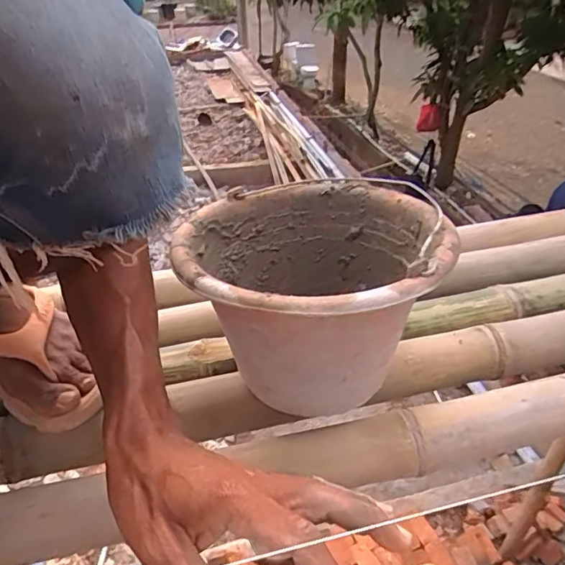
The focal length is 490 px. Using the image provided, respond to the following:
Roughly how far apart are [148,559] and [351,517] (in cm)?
11.4

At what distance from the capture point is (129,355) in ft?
1.139

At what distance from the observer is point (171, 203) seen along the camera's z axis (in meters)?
0.242

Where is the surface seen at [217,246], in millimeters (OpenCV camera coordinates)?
(-67, -37, 509)

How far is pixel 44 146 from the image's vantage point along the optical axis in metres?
0.202

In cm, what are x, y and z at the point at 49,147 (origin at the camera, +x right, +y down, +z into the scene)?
(-9.6, -5.5, 20.3)

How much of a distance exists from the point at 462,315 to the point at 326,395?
25.1 centimetres

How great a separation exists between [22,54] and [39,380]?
362mm

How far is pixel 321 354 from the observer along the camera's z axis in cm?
40.0

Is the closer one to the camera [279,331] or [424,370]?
[279,331]

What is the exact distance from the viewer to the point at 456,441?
475 millimetres

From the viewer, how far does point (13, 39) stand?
0.182 meters

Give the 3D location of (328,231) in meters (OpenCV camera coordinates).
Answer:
(0.051, -0.057, 0.557)

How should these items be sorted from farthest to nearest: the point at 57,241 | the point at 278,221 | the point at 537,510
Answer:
the point at 537,510
the point at 278,221
the point at 57,241

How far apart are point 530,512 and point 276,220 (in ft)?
7.791

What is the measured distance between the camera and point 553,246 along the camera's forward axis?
0.733 metres

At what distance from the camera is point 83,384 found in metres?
0.486

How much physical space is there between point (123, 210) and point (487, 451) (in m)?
0.424

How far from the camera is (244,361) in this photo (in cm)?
45.2

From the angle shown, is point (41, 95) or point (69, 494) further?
point (69, 494)

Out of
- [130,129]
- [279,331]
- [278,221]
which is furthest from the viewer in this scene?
[278,221]

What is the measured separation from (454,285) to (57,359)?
0.494 meters

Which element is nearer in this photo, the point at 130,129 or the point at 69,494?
the point at 130,129
